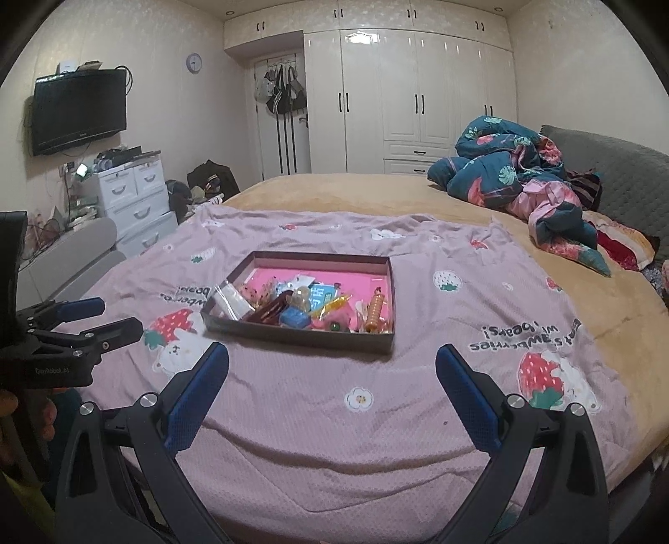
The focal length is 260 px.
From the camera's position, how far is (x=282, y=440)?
9.07 inches

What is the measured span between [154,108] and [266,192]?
1515 millimetres

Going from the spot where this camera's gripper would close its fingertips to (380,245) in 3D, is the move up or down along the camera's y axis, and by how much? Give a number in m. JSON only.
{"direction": "up", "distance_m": 0.107}

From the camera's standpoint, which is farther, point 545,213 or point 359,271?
point 545,213

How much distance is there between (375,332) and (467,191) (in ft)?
3.54

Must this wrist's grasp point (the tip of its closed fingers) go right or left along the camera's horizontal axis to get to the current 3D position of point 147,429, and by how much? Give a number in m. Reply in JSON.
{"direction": "left", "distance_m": 0.055}

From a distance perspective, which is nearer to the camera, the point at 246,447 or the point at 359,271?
the point at 246,447

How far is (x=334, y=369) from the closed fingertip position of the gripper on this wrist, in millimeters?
215

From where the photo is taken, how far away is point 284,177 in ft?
5.63

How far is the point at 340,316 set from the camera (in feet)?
1.23

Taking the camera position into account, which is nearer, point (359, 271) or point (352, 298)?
point (352, 298)

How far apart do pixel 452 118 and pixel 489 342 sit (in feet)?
8.93

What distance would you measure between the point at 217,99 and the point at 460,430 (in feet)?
10.83

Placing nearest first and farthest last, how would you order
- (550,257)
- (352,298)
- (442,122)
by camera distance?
(352,298), (550,257), (442,122)

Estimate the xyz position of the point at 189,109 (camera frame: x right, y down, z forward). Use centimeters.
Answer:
(-140.9, -163.5, 185.7)

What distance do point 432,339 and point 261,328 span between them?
253mm

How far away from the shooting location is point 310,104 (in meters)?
2.31

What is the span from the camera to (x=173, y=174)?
188.6 centimetres

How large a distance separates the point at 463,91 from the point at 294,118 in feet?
6.92

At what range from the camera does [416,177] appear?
65.65 inches

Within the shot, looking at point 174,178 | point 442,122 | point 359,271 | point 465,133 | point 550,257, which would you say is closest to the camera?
point 359,271

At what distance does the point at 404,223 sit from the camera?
0.72 m

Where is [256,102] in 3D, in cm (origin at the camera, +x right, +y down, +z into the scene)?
(-102.0, -234.7, 280.3)

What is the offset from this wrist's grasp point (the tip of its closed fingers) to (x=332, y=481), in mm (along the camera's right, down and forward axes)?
(-1, 162, 60)

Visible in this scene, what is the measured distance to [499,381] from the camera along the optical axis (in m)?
0.26

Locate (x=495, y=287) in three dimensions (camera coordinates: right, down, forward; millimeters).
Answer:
(324, 25, 437)

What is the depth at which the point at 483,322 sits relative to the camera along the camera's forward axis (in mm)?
367
